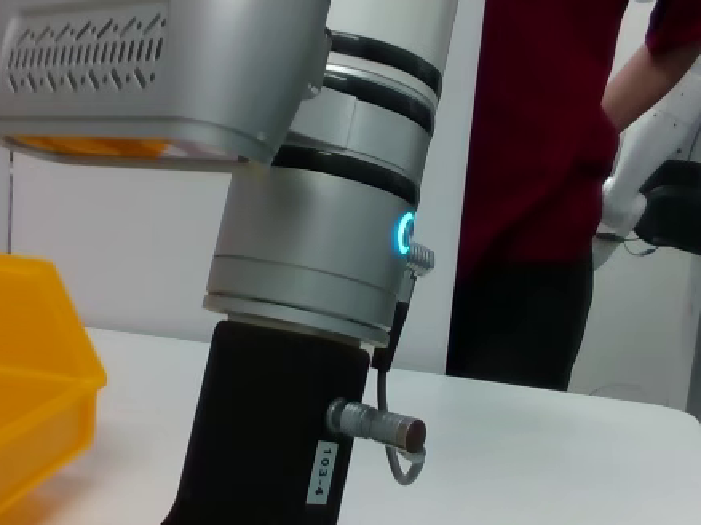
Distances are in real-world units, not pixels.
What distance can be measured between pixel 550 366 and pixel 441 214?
337mm

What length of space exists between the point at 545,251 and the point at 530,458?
0.457 m

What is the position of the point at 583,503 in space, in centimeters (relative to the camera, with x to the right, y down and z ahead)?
(13.4, 14.0, 56.7)

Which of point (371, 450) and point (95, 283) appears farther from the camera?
point (95, 283)

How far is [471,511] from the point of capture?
1.769ft

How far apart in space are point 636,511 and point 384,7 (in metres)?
0.382

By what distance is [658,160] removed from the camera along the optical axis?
1.889 m

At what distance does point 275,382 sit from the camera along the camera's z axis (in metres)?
0.281

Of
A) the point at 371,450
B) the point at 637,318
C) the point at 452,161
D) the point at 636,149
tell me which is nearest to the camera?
the point at 371,450

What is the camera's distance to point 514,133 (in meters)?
1.003

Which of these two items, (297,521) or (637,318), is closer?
(297,521)

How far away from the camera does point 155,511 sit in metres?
0.504

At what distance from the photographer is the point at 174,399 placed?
26.96 inches

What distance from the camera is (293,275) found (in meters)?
0.282

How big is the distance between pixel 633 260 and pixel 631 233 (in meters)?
0.383

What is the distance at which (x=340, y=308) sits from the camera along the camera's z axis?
0.929 ft

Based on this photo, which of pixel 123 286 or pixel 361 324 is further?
pixel 123 286

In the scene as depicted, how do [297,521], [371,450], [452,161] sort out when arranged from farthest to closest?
[452,161], [371,450], [297,521]

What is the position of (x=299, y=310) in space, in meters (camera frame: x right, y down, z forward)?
(-0.015, 0.014, 0.281)

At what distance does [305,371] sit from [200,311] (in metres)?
0.594

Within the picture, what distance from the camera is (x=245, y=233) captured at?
11.39 inches

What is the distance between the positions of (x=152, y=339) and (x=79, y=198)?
0.473 feet

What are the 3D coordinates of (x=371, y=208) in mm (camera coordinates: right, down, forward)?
(6, -16, 288)
